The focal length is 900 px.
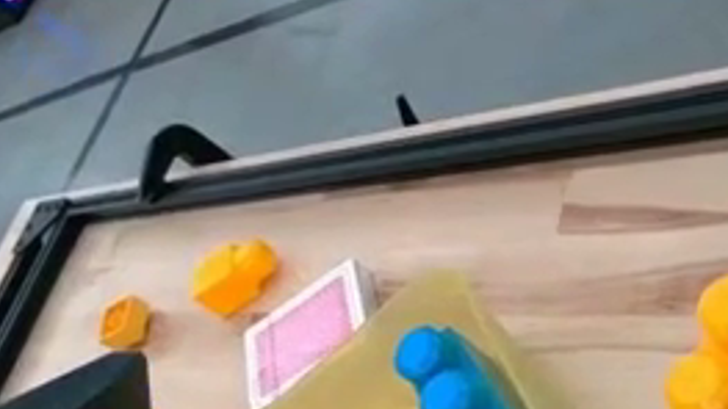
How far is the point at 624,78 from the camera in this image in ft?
5.682

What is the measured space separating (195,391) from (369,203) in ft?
0.576

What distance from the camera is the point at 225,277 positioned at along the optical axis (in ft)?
1.997

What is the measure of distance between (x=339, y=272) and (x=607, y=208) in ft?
0.556

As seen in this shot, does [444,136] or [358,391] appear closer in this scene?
[358,391]

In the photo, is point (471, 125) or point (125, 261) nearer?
point (471, 125)

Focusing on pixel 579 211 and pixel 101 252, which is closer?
pixel 579 211

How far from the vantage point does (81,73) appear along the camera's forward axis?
12.344 feet

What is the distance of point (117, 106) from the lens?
333.7 cm

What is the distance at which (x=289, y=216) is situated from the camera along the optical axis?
650mm

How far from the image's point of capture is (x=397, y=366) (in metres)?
0.419

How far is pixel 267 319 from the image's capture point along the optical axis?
568 millimetres

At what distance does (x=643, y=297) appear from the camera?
41.6cm

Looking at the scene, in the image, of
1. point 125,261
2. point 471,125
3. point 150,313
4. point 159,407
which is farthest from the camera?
point 125,261

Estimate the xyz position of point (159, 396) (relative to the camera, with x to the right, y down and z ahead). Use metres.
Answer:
(-0.145, 0.137, 0.636)

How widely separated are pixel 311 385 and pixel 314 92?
2.063 metres

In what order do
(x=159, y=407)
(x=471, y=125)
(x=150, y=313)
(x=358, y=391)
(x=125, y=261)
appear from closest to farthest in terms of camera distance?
(x=358, y=391) < (x=471, y=125) < (x=159, y=407) < (x=150, y=313) < (x=125, y=261)

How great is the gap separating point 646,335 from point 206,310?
1.152 feet

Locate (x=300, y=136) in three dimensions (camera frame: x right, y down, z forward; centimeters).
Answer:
(-16.8, -17.7, 239.0)

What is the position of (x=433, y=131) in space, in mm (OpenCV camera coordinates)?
(44, -46, 573)

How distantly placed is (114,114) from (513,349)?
121.63 inches

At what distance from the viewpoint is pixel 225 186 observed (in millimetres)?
716

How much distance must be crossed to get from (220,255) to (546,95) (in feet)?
4.371
